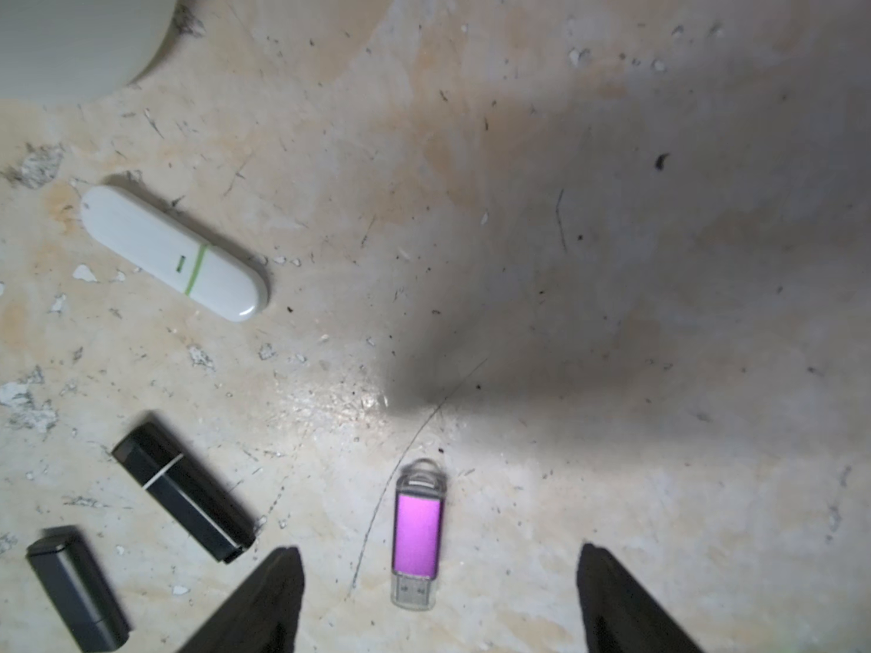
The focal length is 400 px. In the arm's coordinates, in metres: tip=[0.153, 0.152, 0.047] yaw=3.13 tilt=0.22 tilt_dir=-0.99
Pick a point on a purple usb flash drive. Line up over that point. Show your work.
Purple usb flash drive: at (420, 489)
Where the gripper would land: (439, 469)
Gap right in the picture: about -0.006 m
Gap up in the picture: about -0.005 m
Picture right, in the arm's axes = (cos(yaw), sin(yaw)) = (cos(3.13), sin(3.13)) = (-1.000, 0.012)
Picture up, in the arm's axes = (-sin(yaw), cos(yaw)) = (-0.012, -1.000)
Move = gap right * picture right + gap up * picture up = -0.006 * (-1.000, 0.012) + (-0.005) * (-0.012, -1.000) = (0.006, 0.005) m
Goal = tip + move = (0.153, 0.152) + (0.006, 0.005) = (0.159, 0.157) m
Length of the move = sqrt(0.006^2 + 0.005^2) = 0.008 m
Already lined up (within 0.02 m)? 0.008 < 0.02, so yes
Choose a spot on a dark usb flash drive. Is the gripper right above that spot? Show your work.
Dark usb flash drive: at (62, 563)
Where the gripper would land: (439, 469)
Gap right in the picture: about -0.149 m
Gap up in the picture: about -0.048 m
Picture right, in the arm's axes = (cos(yaw), sin(yaw)) = (cos(3.13), sin(3.13)) = (-1.000, 0.012)
Picture up, in the arm's axes = (-sin(yaw), cos(yaw)) = (-0.012, -1.000)
Move = gap right * picture right + gap up * picture up = -0.149 * (-1.000, 0.012) + (-0.048) * (-0.012, -1.000) = (0.150, 0.046) m
Goal = tip + move = (0.153, 0.152) + (0.150, 0.046) = (0.303, 0.198) m
Length of the move = sqrt(0.150^2 + 0.046^2) = 0.157 m
Lined up (within 0.02 m)? 0.157 >= 0.02, so no
